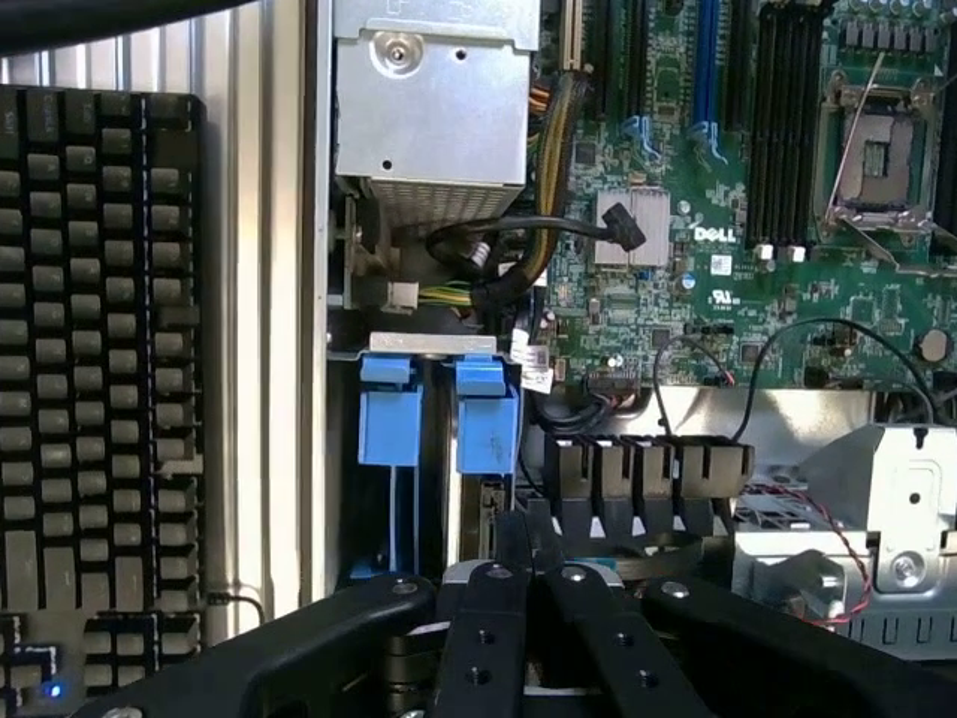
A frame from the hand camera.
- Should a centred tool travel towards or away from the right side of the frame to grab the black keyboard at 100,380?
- away from
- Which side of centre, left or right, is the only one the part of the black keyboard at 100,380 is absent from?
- right
